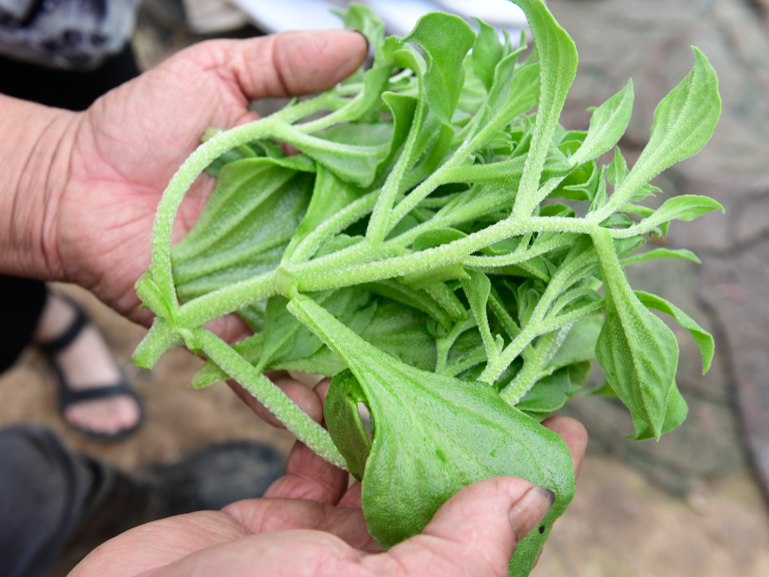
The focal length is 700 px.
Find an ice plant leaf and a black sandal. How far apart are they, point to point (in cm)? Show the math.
Ice plant leaf: at (634, 344), depth ≈ 28.1 cm
Black sandal: at (86, 393), depth ≈ 68.2 cm
Gap across the image ≈ 37.0 cm
Depth gap = 68.2 - 28.1 = 40.1 cm
Distance = √(gap across the image² + depth gap²) = √(37.0² + 40.1²) = 54.6 cm
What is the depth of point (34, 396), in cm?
71.7
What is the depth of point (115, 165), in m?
0.39
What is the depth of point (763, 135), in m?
0.77
